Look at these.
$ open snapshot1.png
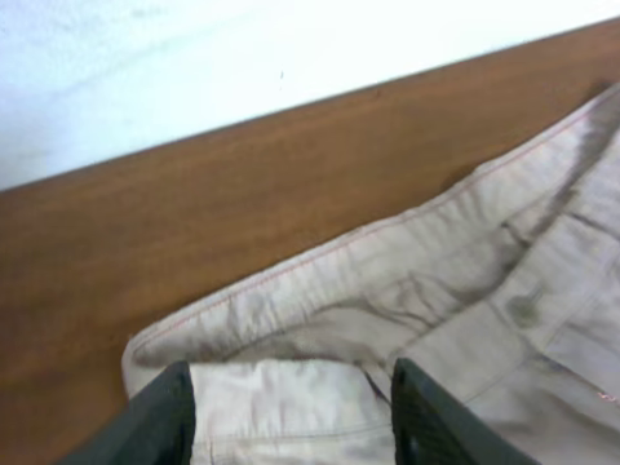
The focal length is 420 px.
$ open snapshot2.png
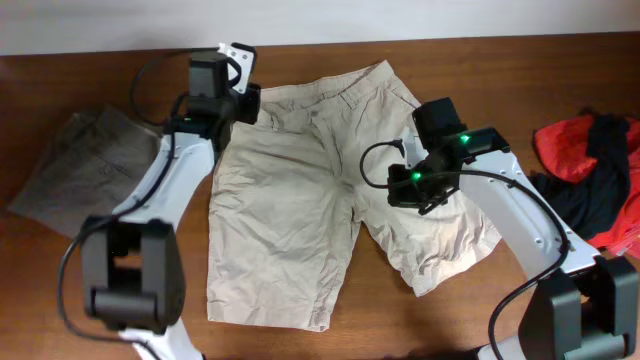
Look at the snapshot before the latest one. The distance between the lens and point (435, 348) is 24.8 cm.
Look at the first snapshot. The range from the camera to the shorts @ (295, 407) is 23.7 cm.
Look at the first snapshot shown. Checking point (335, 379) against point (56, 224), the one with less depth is point (335, 379).
